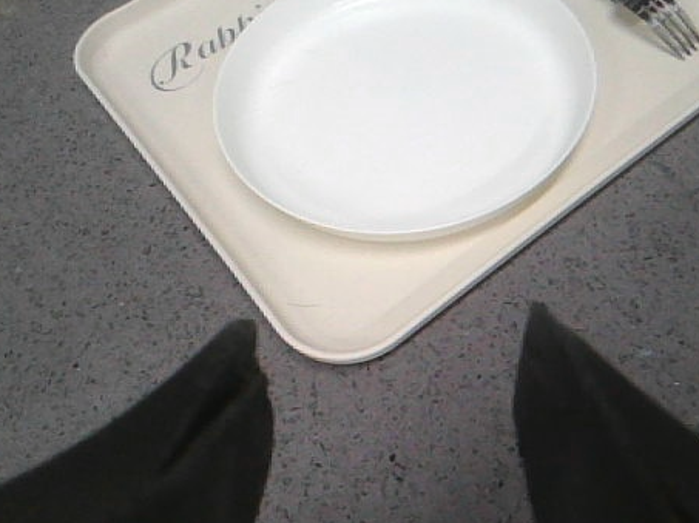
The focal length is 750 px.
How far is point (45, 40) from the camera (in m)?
0.44
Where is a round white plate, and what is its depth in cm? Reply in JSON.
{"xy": [406, 94], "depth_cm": 37.7}
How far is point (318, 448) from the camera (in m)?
0.28
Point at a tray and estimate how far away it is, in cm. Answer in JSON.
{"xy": [344, 300], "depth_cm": 31.5}
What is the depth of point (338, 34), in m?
0.41
